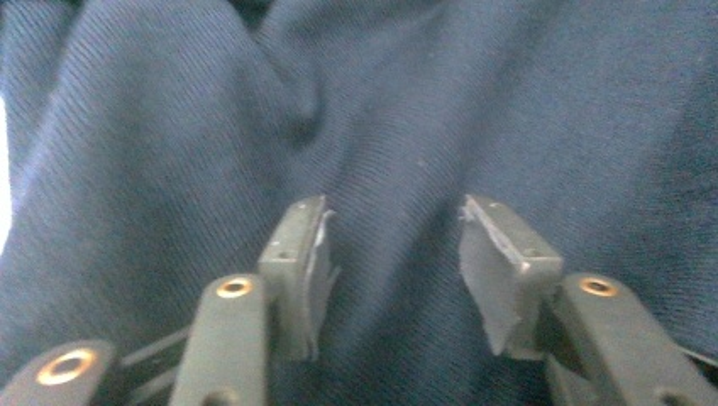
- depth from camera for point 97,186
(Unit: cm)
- 10.1 centimetres
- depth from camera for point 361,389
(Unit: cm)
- 11.0 centimetres
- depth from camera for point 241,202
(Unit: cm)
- 12.2 centimetres
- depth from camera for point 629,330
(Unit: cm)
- 5.7 centimetres
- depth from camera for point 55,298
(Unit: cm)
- 9.3 centimetres
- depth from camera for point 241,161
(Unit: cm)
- 12.8 centimetres
